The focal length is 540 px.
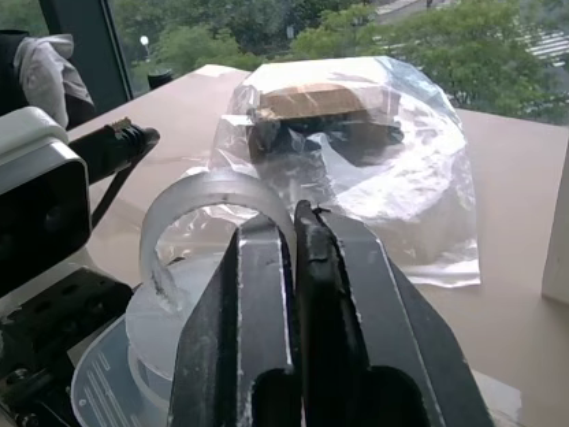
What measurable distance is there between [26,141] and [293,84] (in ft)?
1.25

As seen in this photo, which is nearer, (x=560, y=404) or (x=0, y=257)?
(x=0, y=257)

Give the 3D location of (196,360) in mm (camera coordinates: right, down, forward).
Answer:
(-11, 17, 64)

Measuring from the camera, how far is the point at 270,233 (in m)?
0.08

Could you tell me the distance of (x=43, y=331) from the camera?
0.532ft

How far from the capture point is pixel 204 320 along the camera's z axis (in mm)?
68

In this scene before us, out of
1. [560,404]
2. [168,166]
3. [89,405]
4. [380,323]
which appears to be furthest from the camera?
[168,166]

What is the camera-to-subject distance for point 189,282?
0.406ft

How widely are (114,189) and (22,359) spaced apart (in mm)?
96

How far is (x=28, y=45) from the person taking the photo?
0.95 m

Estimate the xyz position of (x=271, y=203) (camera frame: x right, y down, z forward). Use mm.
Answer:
(-2, -2, 91)

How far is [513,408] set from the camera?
1.001ft

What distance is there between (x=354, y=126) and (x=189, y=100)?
335mm

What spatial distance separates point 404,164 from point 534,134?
15.9cm

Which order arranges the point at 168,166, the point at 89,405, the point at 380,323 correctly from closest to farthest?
the point at 380,323 < the point at 89,405 < the point at 168,166

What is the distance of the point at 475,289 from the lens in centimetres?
37.5

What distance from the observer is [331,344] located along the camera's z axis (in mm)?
73

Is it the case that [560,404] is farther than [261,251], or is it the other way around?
[560,404]

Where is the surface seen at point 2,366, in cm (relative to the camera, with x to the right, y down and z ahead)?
(-8.9, 4.8, 16.3)

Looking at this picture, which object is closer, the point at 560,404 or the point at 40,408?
the point at 40,408

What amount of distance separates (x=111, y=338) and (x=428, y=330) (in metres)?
0.11

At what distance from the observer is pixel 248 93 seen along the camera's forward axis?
0.52m

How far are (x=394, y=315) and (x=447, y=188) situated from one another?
0.37 m
